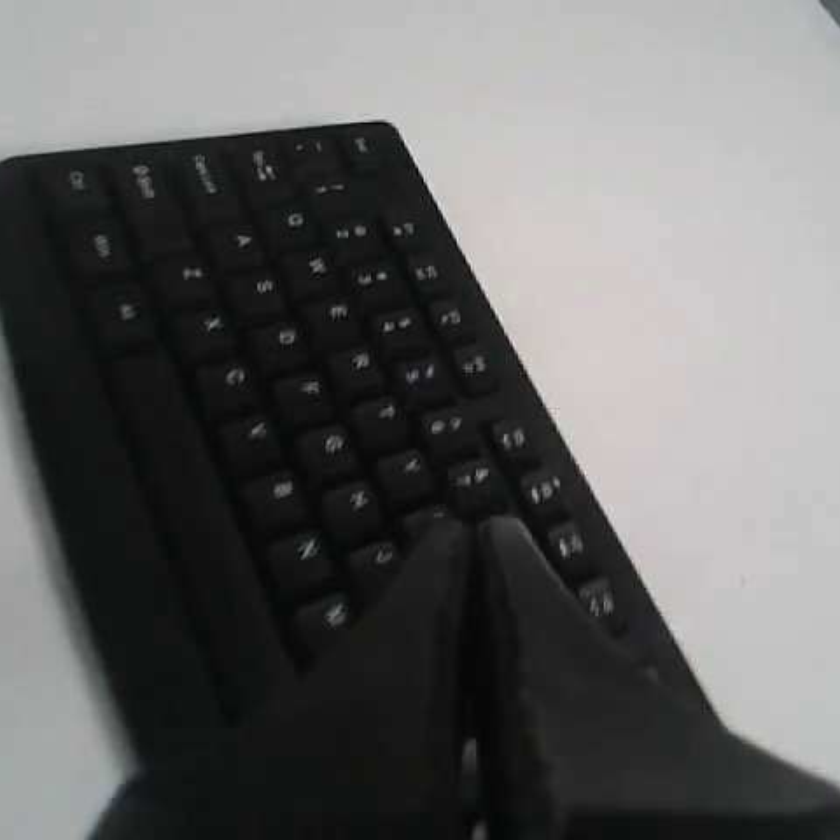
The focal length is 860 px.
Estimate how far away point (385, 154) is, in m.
0.311
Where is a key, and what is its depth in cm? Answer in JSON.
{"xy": [121, 319], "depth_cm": 24.4}
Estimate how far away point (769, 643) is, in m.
0.296
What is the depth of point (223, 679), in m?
0.211
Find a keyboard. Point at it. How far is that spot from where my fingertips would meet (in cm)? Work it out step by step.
Where the fingertips would meet: pixel (471, 628), depth ≈ 12.0 cm
Keyboard: pixel (270, 375), depth ≈ 25.1 cm
Forward = object depth − fingertip depth = 25.1 − 12.0 = 13.1 cm
Right of the fingertips ≈ -5.7 cm
Down from the fingertips ≈ -3.7 cm
Total distance = √(forward² + right² + down²) = √(13.1² + (-5.7)² + (-3.7)²) = 14.8 cm
